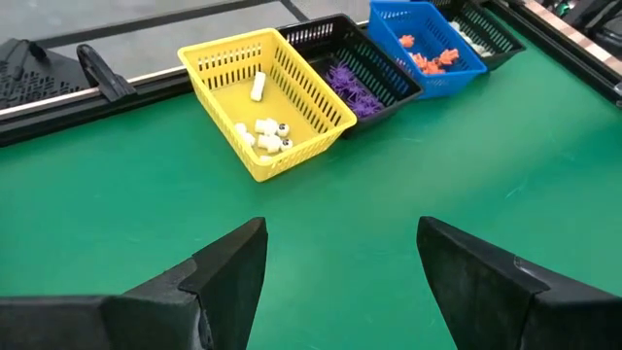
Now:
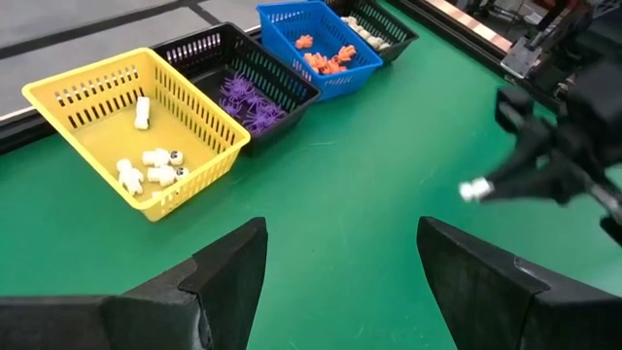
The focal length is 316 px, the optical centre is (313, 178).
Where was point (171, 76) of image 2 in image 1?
[291, 56]
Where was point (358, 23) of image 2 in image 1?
[460, 29]
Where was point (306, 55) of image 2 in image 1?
[409, 54]
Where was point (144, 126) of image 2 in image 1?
[257, 98]
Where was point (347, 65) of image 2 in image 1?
[447, 69]
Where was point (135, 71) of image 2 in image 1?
[259, 48]
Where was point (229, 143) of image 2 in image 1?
[333, 124]
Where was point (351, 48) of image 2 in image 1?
[455, 52]
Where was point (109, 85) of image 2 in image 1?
[237, 57]
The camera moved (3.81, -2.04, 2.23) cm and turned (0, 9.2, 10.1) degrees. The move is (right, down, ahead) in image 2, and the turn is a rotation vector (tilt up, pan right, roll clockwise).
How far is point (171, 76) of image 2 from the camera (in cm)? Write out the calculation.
Same point in image 1: (291, 56)
Lens distortion: small
Corrected for the turn = (291, 56) rotated by (0, -9.2, -10.1) degrees = (217, 63)
Disparity in x = 217 - 171 = 46 px
Pixels from centre = 217 - 313 = -96 px
Depth = (focal length × move right - pixels from centre × move ahead) / disparity = (316 × 3.81 - (-96) × 2.23) / 46 = (1203.96 - (-214.08)) / 46 = 1418.04 / 46 = 30.8 cm
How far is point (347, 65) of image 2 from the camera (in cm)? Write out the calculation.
Same point in image 1: (447, 69)
Lens distortion: small
Corrected for the turn = (447, 69) rotated by (0, -9.2, -10.1) degrees = (371, 58)
Disparity in x = 371 - 347 = 24 px
Pixels from centre = 371 - 313 = 58 px
Depth = (focal length × move right - pixels from centre × move ahead) / disparity = (316 × 3.81 - 58 × 2.23) / 24 = (1203.96 - 129.34) / 24 = 1074.62 / 24 = 44.8 cm
